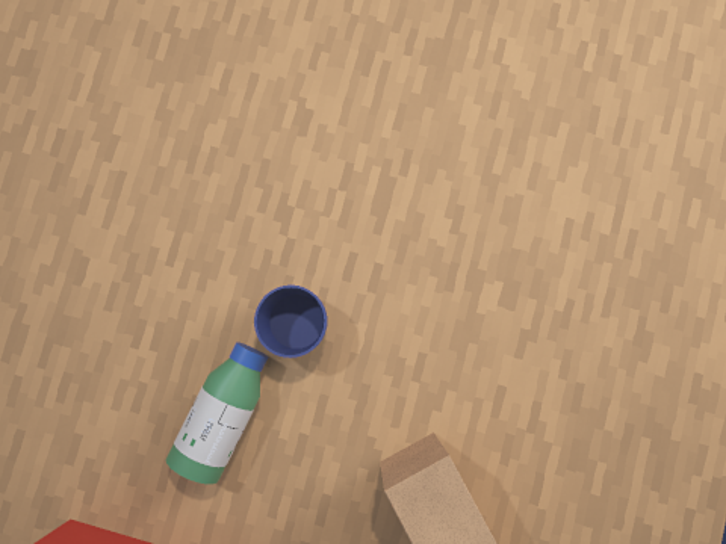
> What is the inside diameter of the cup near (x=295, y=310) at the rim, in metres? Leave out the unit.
0.055
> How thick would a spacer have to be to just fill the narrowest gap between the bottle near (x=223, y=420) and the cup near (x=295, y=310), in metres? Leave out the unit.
0.009
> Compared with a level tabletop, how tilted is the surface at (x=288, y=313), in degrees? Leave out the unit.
0
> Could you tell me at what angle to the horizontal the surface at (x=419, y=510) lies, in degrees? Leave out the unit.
0
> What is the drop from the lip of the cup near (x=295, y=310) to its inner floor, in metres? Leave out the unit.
0.043
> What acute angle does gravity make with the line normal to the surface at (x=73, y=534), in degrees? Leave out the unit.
90
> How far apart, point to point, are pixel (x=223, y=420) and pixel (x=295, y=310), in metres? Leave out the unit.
0.111
